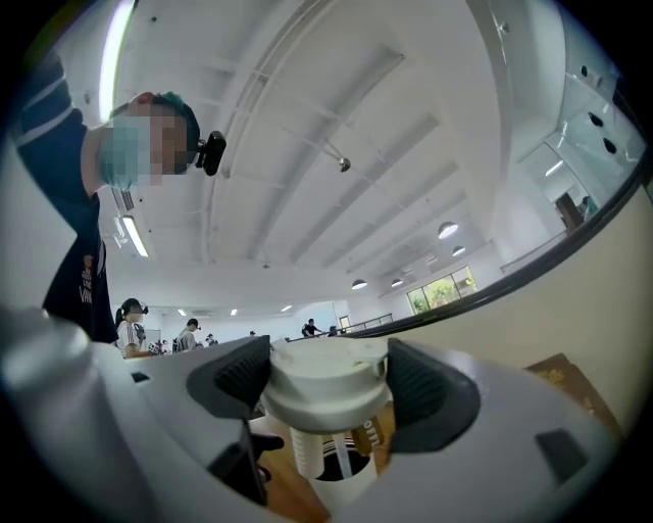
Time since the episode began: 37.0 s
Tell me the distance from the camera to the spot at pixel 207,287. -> 11.6 feet.
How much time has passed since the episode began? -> 37.0 s
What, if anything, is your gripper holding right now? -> You are holding a rounded white plastic piece that looks like a lid, with tubes hanging below it.
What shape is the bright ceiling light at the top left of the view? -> A long, narrow strip
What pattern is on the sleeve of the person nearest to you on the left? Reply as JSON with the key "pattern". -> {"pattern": "stripes"}
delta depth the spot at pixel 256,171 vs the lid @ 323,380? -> 7.1 feet.
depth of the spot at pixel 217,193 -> 6.9 feet.
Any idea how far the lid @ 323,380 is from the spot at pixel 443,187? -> 15.6 feet.
